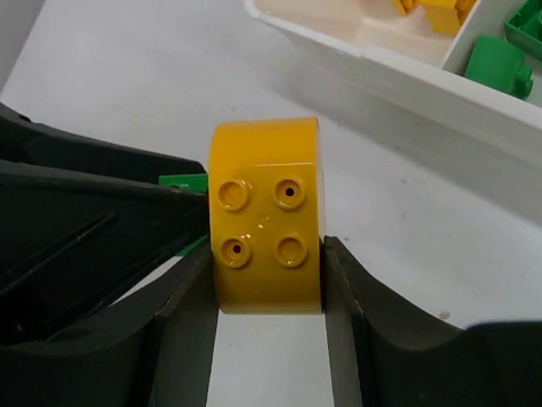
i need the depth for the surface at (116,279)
6.1 in
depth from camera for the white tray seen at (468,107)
6.8 in
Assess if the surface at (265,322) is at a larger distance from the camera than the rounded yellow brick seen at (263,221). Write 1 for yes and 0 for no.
1
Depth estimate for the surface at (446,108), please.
7.8 in
